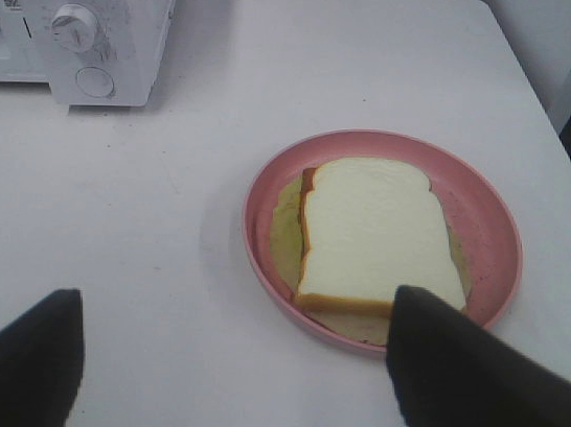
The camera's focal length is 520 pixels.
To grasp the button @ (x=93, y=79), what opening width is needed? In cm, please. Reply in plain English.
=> Edge to edge, the button @ (x=93, y=79) spans 3.5 centimetres.
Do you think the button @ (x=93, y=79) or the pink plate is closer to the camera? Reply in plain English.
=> Looking at the button @ (x=93, y=79) and the pink plate, what sits nearer the lens is the pink plate.
